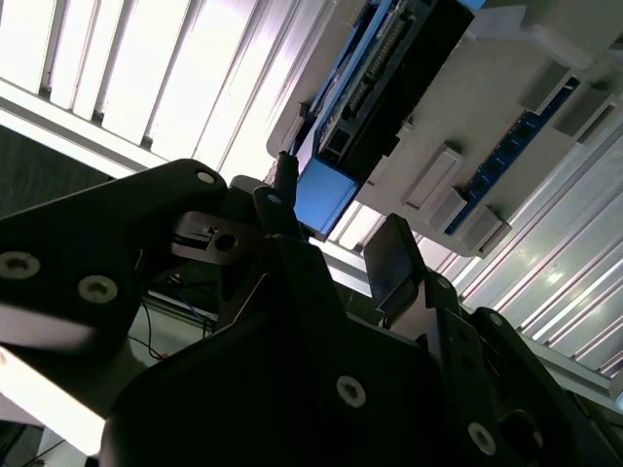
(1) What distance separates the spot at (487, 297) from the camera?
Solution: 371 millimeters
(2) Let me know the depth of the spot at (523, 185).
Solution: 307 millimeters
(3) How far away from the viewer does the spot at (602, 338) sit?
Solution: 396 millimeters
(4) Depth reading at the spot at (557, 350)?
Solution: 404 millimeters
